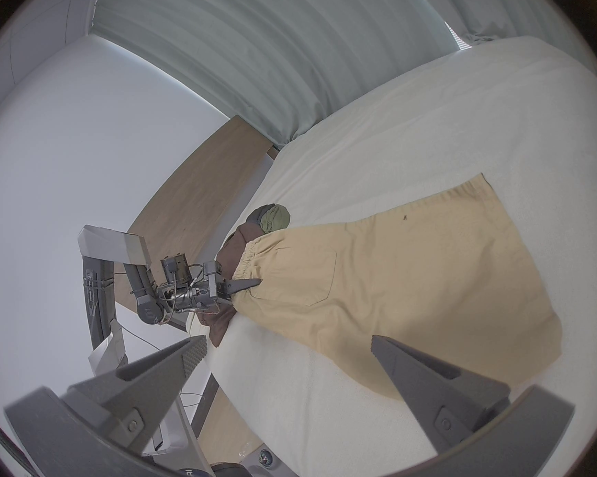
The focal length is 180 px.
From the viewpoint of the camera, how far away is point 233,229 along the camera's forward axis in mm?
934

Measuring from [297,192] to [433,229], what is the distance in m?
0.485

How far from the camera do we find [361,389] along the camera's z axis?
0.165 metres

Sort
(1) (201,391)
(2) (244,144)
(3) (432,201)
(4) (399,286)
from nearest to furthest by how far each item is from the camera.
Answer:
(4) (399,286), (3) (432,201), (1) (201,391), (2) (244,144)

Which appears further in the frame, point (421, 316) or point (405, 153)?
point (405, 153)

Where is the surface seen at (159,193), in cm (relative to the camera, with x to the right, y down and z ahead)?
(-76.6, -26.3, 81.5)

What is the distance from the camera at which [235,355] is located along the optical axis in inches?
14.12

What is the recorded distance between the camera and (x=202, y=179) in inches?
38.73

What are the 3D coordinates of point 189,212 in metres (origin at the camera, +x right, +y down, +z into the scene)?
(-0.616, -0.152, 0.901)

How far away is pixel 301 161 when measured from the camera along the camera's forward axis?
82.0 cm

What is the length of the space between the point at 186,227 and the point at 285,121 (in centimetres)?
102.2

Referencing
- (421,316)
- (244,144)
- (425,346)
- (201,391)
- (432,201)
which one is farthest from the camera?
(244,144)

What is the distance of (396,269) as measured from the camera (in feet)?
0.729

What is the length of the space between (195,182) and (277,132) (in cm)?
76.1

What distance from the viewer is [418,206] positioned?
9.81 inches

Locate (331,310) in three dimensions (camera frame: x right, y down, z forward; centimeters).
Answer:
(4.8, 9.9, 23.5)

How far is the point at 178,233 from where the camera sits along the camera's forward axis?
844 millimetres

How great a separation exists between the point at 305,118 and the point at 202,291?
1294 millimetres

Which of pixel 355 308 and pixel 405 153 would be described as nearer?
pixel 355 308

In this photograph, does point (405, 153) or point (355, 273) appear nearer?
point (355, 273)

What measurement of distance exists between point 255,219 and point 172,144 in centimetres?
92.0

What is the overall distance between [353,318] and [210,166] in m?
1.183

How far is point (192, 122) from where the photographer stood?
1.045 m
